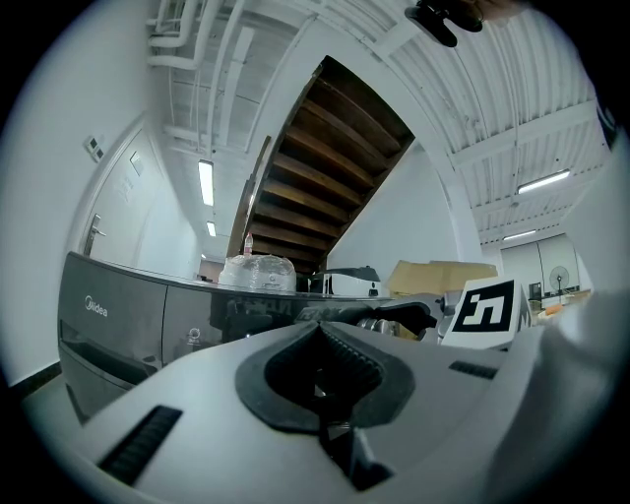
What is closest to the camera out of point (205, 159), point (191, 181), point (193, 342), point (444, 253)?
point (193, 342)

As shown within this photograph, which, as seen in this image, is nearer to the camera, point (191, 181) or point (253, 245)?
point (253, 245)

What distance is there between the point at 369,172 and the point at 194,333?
1.932m

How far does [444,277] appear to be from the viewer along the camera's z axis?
0.596 m

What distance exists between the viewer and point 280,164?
1.219 m

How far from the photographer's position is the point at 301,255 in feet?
7.136

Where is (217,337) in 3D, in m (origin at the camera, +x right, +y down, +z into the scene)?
(-0.098, 0.087, 0.119)

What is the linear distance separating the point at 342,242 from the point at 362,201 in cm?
64.1

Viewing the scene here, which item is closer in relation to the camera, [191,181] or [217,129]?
[217,129]

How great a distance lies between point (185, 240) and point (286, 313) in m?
3.839

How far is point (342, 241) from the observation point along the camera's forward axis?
209.3cm

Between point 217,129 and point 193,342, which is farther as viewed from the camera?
point 217,129

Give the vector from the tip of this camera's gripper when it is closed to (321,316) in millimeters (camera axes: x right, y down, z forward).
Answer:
(-1, 23, 52)

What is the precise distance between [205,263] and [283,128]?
470.4 cm

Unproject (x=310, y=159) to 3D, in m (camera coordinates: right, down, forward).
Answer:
(-0.048, -0.884, 1.330)

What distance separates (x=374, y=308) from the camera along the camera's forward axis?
22.6 cm

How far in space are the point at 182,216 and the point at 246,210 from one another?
1.755m

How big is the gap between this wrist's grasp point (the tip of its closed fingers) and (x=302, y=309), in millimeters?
51

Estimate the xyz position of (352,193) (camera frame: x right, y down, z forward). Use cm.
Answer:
(44.9, -67.7, 169.1)

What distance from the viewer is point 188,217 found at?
2.558 meters

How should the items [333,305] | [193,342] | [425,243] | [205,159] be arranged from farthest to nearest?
[205,159], [425,243], [333,305], [193,342]

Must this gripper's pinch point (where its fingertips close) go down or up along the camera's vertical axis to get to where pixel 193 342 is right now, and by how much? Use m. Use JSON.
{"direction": "down", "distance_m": 0.037}

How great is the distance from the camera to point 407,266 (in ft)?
2.622

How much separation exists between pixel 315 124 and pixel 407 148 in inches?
41.00

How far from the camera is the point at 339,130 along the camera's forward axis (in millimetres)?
1114

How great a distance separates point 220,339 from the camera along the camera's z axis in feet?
0.393

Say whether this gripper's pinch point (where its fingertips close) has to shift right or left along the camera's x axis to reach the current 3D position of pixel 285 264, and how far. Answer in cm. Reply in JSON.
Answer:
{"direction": "left", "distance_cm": 23.0}
